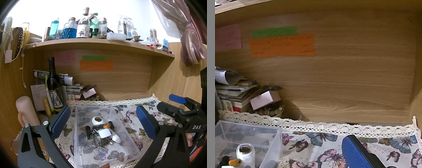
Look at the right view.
Quick one: depth of pixel (x=354, y=56) in cm? Digits only. 45.4
So how far is pixel (x=297, y=111) from pixel (x=345, y=148) in cm? Digits only. 43.2
Could you work out the distance between pixel (x=355, y=88) and pixel (x=369, y=88) in cm? Digits only. 4.5
Determine the distance from pixel (x=363, y=42) to pixel (x=318, y=58). [cm] Digits only. 14.1
For this image, is the camera closer to pixel (x=345, y=148) or not, when compared with pixel (x=318, y=58)? (yes/no) yes
In this picture, how far from the camera is pixel (x=355, y=88) in cm? Digits only. 48.4
Depth to pixel (x=369, y=88), please. [cm] Digits only. 47.7
Let me know the depth of pixel (x=297, y=111). [cm] Digits only. 53.0
